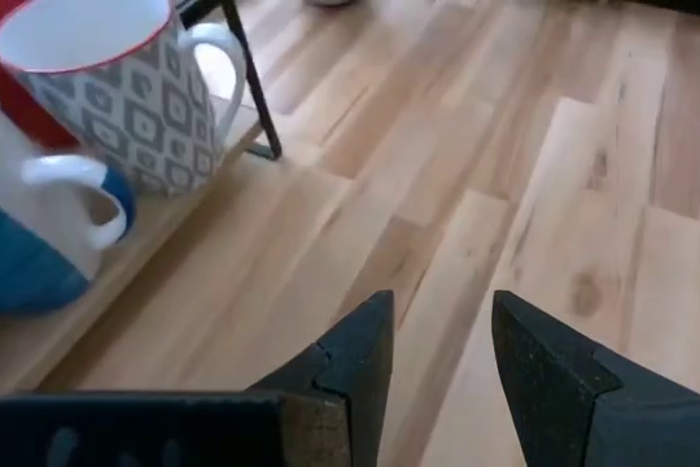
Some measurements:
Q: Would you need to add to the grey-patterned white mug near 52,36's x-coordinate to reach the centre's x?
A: Yes.
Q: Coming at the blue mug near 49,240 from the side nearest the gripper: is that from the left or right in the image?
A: Right.
